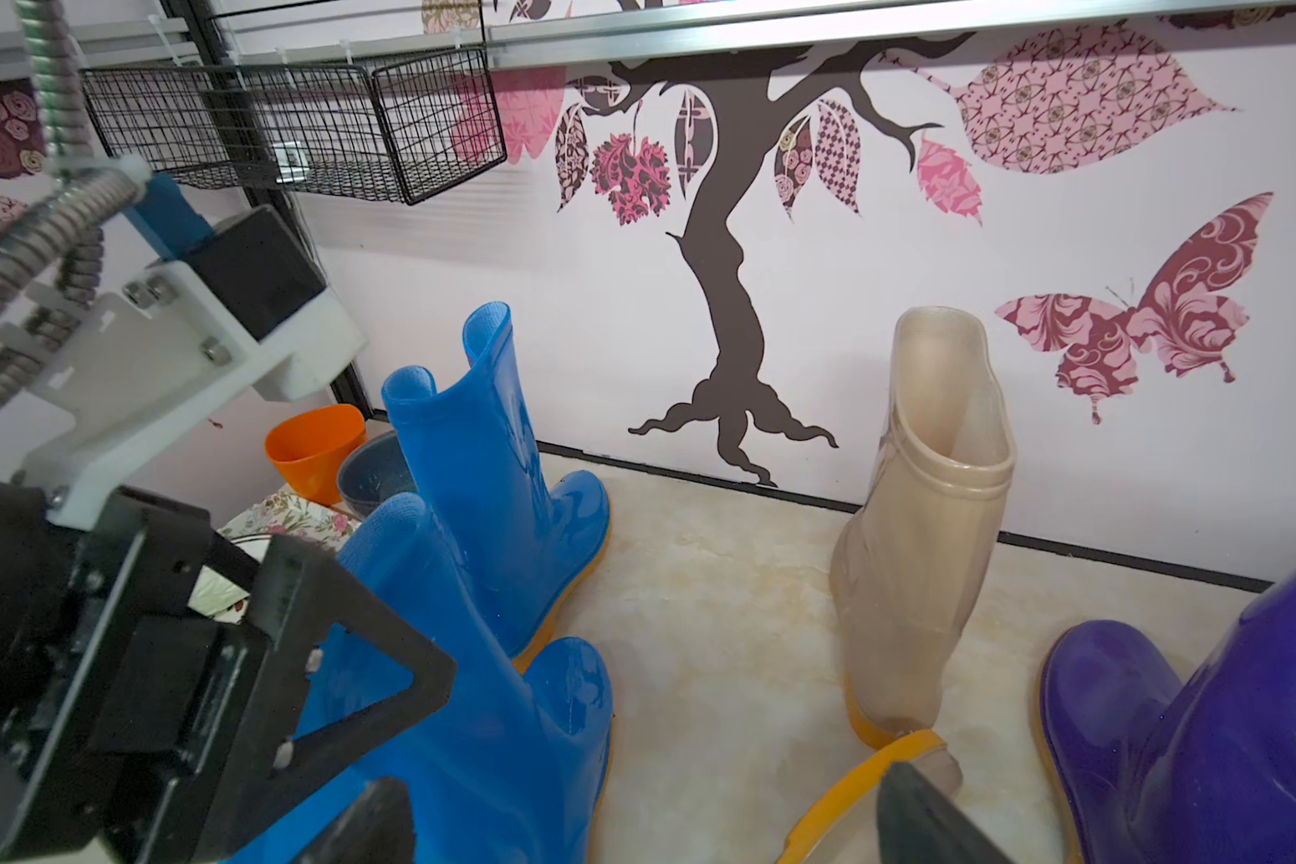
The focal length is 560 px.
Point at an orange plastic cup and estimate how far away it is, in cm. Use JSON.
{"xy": [305, 468], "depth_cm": 64.5}
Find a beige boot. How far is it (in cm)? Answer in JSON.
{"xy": [912, 552], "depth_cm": 30.2}
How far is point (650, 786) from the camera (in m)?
0.419
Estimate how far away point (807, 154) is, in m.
0.495
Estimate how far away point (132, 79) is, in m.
0.549
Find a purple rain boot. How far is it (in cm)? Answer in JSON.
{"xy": [1263, 792], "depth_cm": 24.5}
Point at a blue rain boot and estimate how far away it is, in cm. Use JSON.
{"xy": [533, 534], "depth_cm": 47.1}
